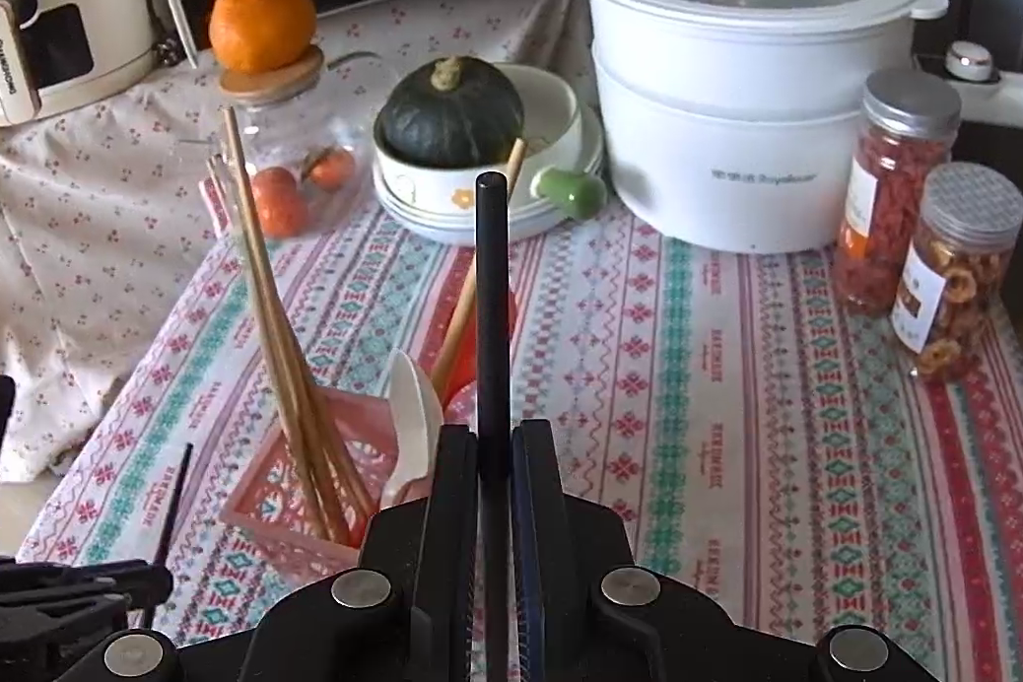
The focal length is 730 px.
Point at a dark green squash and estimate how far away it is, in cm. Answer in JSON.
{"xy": [454, 113], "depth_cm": 50.0}
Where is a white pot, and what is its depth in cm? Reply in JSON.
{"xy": [822, 7], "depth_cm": 38.0}
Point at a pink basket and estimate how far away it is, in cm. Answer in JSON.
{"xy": [269, 501], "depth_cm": 28.9}
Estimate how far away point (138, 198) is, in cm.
70.7
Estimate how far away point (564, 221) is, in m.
0.548
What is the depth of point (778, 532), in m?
0.328
